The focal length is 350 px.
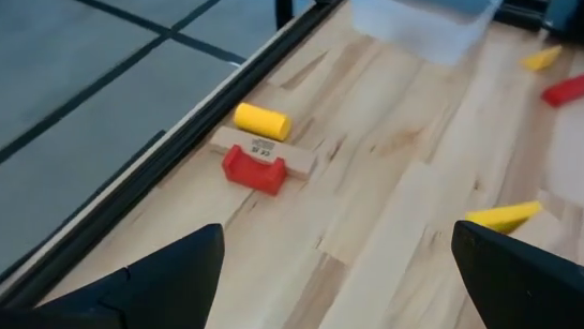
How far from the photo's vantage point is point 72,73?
1911 mm

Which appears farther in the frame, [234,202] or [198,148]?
[198,148]

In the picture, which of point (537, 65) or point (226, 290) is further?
point (537, 65)

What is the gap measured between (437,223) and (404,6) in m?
0.306

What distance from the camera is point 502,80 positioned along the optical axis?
458 mm

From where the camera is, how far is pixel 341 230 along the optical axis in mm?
340

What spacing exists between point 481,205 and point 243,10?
2167 millimetres

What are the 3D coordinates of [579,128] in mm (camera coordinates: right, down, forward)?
(345, -44, 402)

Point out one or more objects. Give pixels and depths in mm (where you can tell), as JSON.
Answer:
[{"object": "yellow cylinder", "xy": [260, 121], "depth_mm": 407}, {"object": "clear bin", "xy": [427, 13]}]

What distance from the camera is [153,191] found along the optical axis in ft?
1.255

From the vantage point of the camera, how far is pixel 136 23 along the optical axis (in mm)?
2176

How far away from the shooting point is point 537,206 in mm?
316

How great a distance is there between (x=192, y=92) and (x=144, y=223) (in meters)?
1.502

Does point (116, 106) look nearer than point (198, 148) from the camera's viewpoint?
No

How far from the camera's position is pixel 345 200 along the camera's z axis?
1.184 feet

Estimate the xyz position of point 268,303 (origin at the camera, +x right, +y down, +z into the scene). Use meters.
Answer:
(-0.021, 0.123, 0.302)

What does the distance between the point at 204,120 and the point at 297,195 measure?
15.1cm

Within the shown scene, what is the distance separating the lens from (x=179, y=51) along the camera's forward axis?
1.975 m
